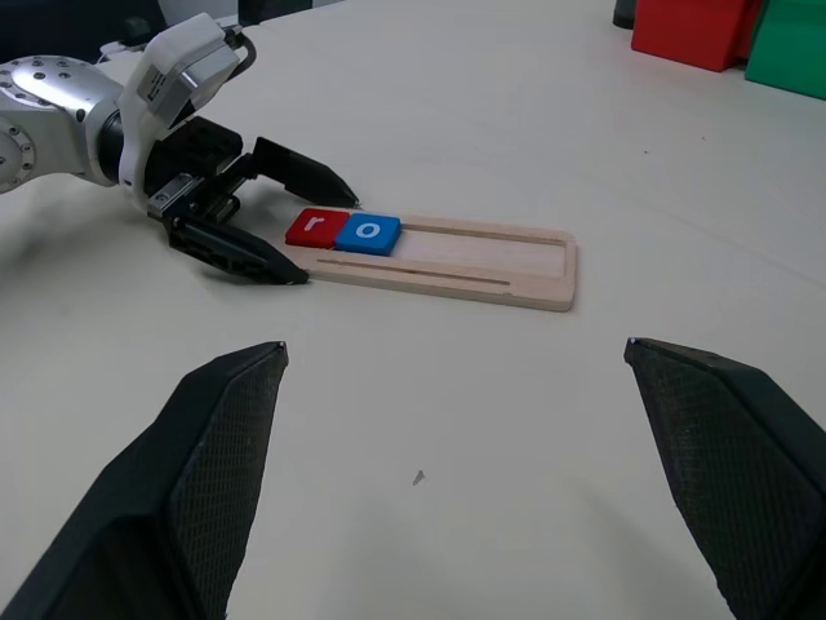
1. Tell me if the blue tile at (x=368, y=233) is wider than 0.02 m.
yep
